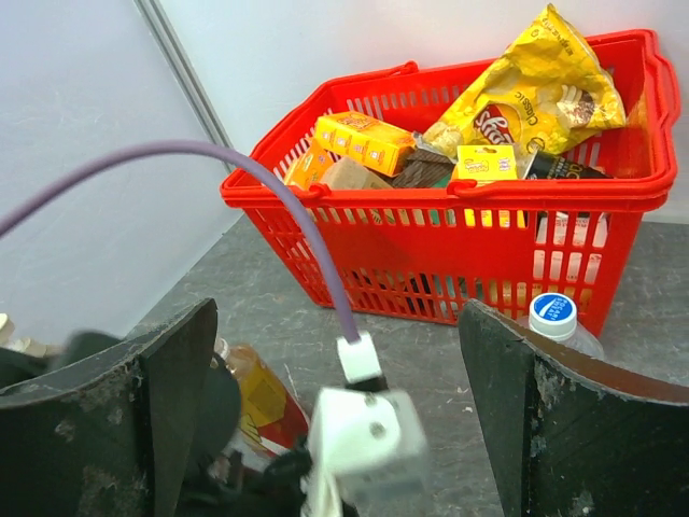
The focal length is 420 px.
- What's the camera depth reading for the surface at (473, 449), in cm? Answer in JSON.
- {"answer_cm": 42.9}
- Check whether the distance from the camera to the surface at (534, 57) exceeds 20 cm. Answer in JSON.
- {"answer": true}
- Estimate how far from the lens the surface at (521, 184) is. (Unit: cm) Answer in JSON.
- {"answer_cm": 33.5}
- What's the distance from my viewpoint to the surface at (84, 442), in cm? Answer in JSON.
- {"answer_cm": 7.2}
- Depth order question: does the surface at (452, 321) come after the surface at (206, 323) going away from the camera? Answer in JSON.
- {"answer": true}
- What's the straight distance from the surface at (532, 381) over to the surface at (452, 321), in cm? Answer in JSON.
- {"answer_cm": 45.5}
